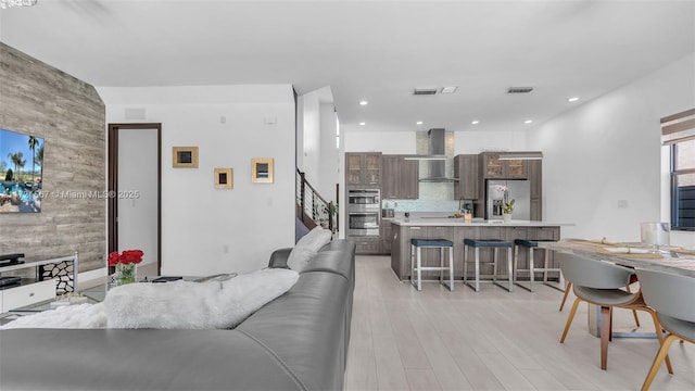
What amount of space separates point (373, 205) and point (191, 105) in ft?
14.1

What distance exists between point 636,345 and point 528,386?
1.38m

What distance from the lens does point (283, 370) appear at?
676mm

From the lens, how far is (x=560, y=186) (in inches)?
256

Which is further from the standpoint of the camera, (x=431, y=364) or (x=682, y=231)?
(x=682, y=231)

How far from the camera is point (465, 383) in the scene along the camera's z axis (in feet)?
6.71

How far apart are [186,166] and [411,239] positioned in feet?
12.5

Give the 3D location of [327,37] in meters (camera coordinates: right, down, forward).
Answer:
(-0.21, -1.68, 3.31)

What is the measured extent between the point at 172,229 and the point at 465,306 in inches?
177

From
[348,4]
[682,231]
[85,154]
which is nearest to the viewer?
[348,4]

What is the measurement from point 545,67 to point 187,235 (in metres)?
5.77

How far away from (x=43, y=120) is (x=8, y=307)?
7.62 ft

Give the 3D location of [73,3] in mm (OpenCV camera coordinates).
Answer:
(-2463, -1721, 2801)

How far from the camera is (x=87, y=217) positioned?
4684 mm

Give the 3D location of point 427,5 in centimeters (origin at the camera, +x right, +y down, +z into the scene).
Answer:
(72, -170, 280)

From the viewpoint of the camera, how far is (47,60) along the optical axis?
388cm

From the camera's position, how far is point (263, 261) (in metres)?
4.98

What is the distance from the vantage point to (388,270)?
5609mm

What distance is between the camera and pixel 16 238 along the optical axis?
3686 mm

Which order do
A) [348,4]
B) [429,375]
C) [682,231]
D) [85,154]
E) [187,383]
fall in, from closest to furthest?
[187,383] < [429,375] < [348,4] < [682,231] < [85,154]

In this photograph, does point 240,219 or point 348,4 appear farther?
point 240,219

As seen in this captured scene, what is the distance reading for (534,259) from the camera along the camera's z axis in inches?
191
